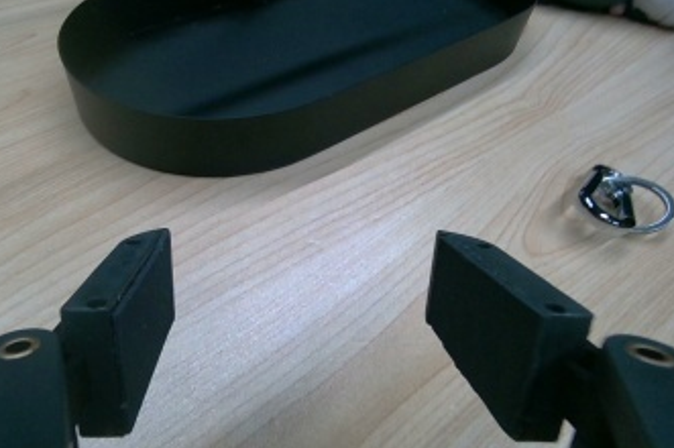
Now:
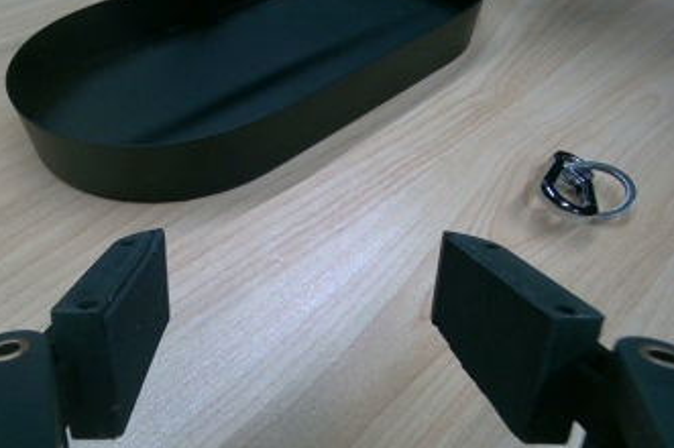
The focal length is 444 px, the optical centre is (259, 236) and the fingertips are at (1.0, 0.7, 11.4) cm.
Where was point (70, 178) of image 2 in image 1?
[112, 144]
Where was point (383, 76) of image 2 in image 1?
[429, 73]
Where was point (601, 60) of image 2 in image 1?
[648, 76]
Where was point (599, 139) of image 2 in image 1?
[640, 156]
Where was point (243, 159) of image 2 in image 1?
[283, 143]
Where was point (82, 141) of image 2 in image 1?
[128, 108]
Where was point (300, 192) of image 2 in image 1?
[338, 180]
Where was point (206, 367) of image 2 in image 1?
[239, 339]
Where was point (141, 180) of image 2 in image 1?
[182, 153]
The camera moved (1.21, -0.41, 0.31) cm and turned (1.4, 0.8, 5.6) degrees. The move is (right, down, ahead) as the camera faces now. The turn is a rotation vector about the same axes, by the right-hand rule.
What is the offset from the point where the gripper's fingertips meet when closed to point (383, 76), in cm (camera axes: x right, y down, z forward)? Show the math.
Same point in image 1: (429, 73)
Lens distortion: small
Without the rotation = (429, 73) rotated by (-1.4, -0.8, -5.6) degrees = (405, 71)
Disparity in x = 405 - 383 = 22 px
Pixels from centre = 405 - 259 = 146 px
Depth = (focal length × move right - pixels from centre × move ahead) / disparity = (444 × 1.21 - 146 × 0.31) / 22 = (537.24 - 45.26) / 22 = 491.98 / 22 = 22.4 cm
Right of the camera = (x - centre x) × depth / focal length = (383 - 259) × 22.4 / 444 = 6.3 cm
Down from the camera = (y - centre y) × depth / focal length = (76 - 236) × 22.4 / 444 = -8.1 cm
Offset = (right, down, depth) - fingertips = (6.3, -8.1, 22.4) - (1.0, 0.7, 11.4) = (5.3, -8.8, 11.0) cm
Is that point where the fingertips would close? no
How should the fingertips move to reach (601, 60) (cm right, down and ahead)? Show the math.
Same point in image 1: (648, 76)
Lens distortion: small
Without the rotation = (648, 76) rotated by (-1.4, -0.8, -5.6) degrees = (617, 54)
Disparity in x = 617 - 601 = 16 px
Pixels from centre = 617 - 259 = 358 px
Depth = (focal length × move right - pixels from centre × move ahead) / disparity = (444 × 1.21 - 358 × 0.31) / 16 = (537.24 - 110.98) / 16 = 426.26 / 16 = 26.6 cm
Right of the camera ≈ 20.8 cm
Down from the camera ≈ -10.7 cm
Offset = (right, down, depth) - fingertips = (20.8, -10.7, 26.6) - (1.0, 0.7, 11.4) = (19.8, -11.4, 15.2) cm
Is that point where the fingertips would close? no
